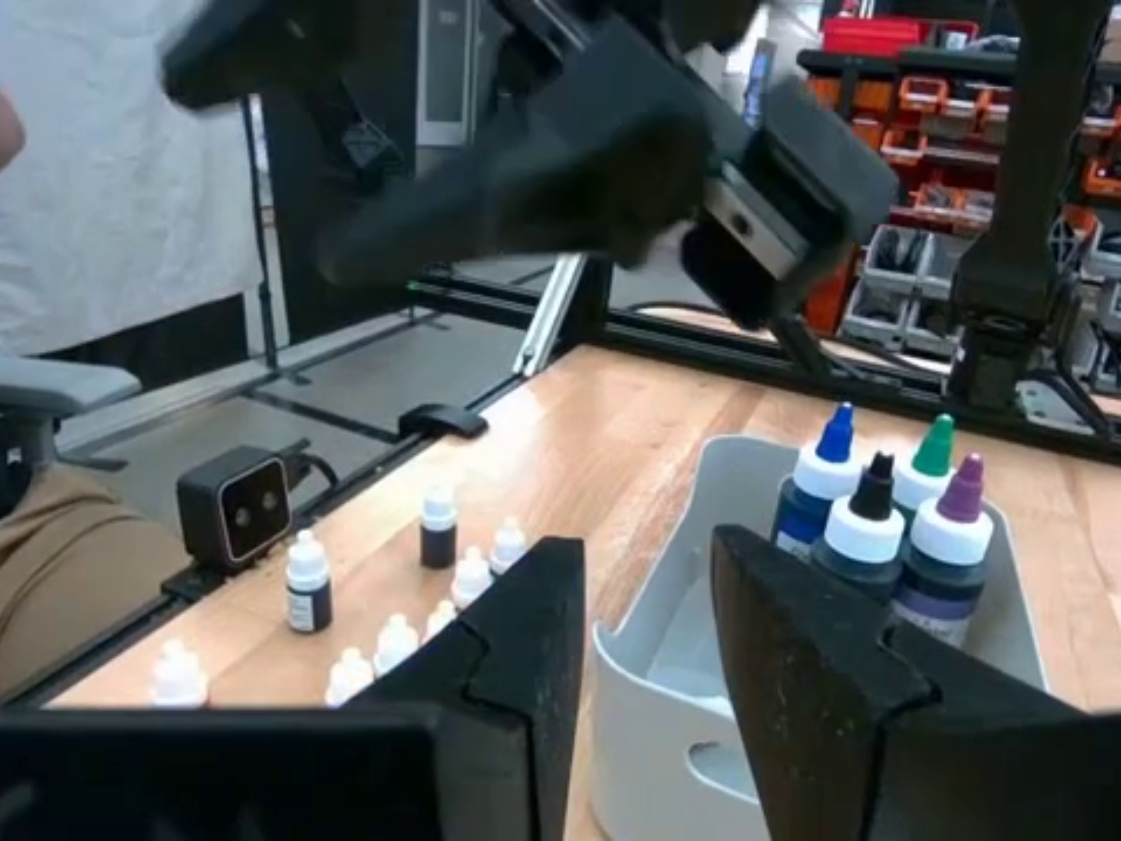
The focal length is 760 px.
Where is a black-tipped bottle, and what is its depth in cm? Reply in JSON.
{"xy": [855, 550], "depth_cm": 28.5}
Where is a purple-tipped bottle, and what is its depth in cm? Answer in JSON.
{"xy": [942, 580], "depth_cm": 28.7}
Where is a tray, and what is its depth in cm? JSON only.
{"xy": [673, 783], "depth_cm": 22.5}
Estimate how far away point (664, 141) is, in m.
0.15
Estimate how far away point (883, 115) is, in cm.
218.1
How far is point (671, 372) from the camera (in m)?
0.69
